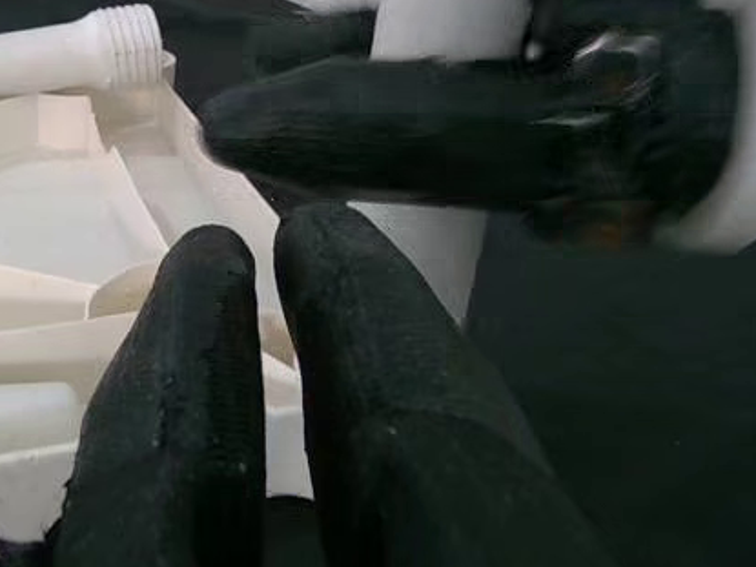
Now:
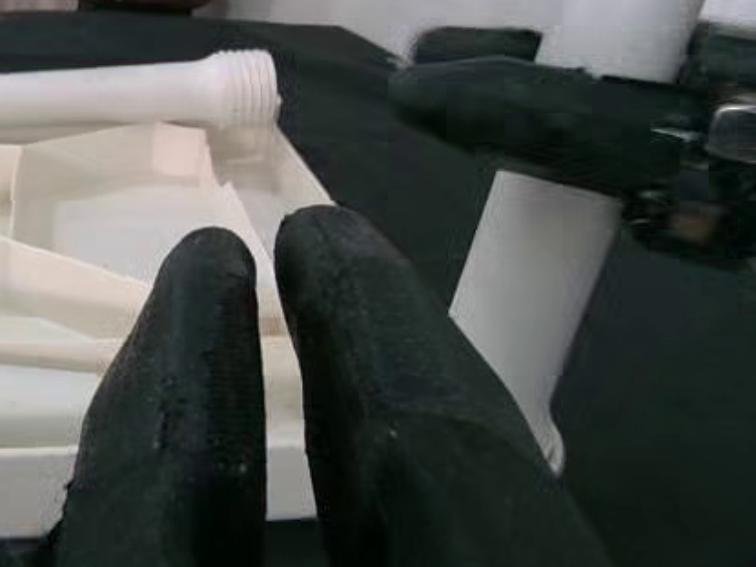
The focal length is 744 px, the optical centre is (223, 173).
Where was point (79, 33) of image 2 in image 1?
out of view
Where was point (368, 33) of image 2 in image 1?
out of view
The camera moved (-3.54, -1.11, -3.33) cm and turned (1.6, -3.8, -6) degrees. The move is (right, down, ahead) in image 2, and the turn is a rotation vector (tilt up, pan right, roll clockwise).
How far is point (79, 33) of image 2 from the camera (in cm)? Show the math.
Same point in image 1: out of view, so can't triangulate
Depth ≈ 76.8 cm
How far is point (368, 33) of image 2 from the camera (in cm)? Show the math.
Same point in image 1: out of view, so can't triangulate
Depth ≈ 91.9 cm
